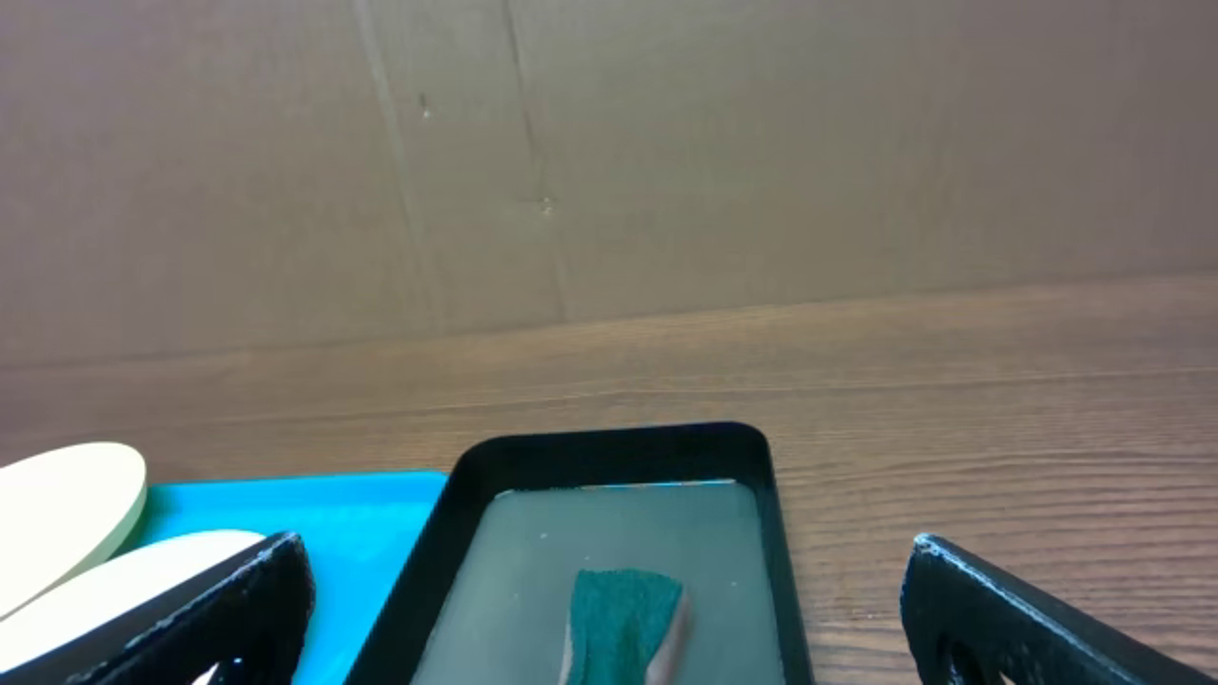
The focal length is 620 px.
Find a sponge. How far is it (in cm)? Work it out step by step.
Location: (623, 619)
Opposite edges: (568, 626), (687, 626)
Size in pixels = 687 - 568 = 119 px
Real size ≈ 5.4 cm
Distance = focal length · real size / size in pixels = 620 · 5.4 / 119 = 28.1 cm
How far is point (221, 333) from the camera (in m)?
0.725
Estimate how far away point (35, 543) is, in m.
0.426
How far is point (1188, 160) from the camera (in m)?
0.519
